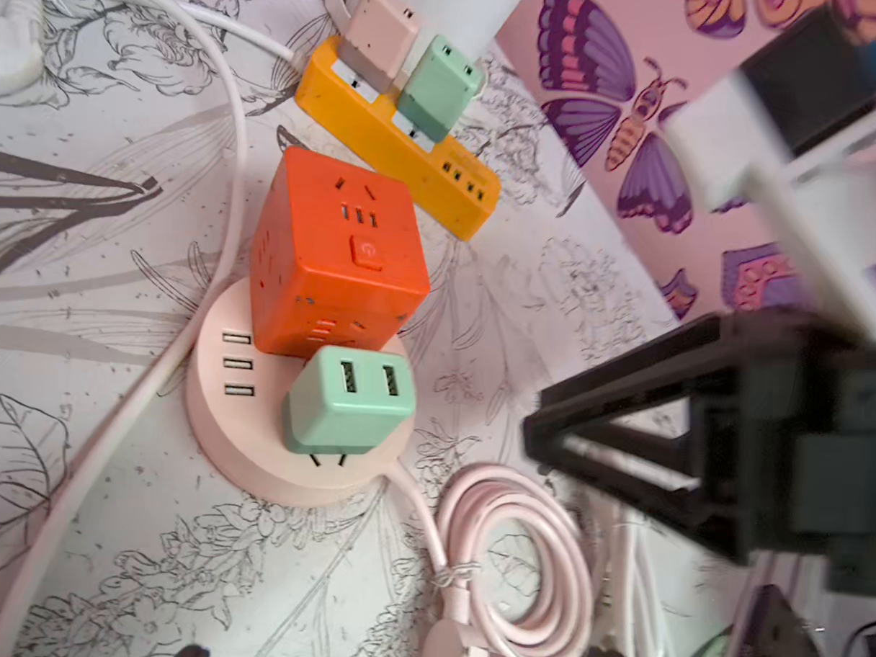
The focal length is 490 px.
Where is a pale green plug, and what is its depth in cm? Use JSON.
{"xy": [352, 398], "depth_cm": 17.8}
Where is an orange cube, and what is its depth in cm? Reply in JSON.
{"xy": [338, 266], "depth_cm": 18.3}
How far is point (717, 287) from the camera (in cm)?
52.6
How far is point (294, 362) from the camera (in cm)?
22.3
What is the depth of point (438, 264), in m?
0.353
